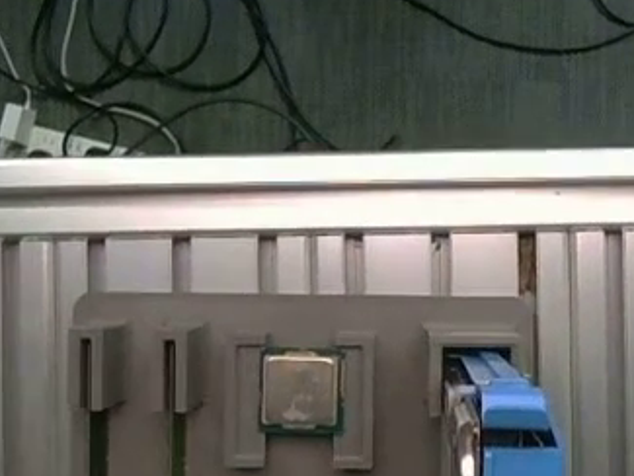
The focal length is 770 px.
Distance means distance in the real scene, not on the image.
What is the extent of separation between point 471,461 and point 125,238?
0.732 feet

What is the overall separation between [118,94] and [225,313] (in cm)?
98.4

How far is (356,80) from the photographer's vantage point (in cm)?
121.1

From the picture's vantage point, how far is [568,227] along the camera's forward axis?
346mm

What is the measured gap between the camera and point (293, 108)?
1.224 meters

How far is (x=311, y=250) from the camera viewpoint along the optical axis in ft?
1.186

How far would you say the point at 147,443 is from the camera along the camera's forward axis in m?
0.356

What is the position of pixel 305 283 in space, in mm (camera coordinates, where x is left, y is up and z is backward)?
(5, -21, -359)

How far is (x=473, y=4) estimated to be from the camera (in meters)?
1.193

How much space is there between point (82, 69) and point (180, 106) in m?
0.168

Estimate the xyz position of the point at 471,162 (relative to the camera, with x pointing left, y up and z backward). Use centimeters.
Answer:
(-7.1, 3.5, -35.2)

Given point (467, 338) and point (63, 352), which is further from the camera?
point (63, 352)

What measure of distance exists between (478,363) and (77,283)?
0.636ft

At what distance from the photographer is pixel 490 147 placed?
3.863 ft

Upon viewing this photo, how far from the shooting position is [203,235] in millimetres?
369

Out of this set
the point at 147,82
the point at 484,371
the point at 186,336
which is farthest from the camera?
the point at 147,82

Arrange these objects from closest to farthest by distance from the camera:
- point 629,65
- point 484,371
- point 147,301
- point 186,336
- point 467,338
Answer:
point 484,371 < point 467,338 < point 186,336 < point 147,301 < point 629,65

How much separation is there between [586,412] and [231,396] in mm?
160

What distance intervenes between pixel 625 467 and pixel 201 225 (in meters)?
0.226

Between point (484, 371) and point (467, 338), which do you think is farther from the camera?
point (467, 338)

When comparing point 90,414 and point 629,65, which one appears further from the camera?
point 629,65

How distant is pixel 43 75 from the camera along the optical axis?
128.7 centimetres

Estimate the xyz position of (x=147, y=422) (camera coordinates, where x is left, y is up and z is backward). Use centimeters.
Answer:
(7.5, -8.3, -35.7)
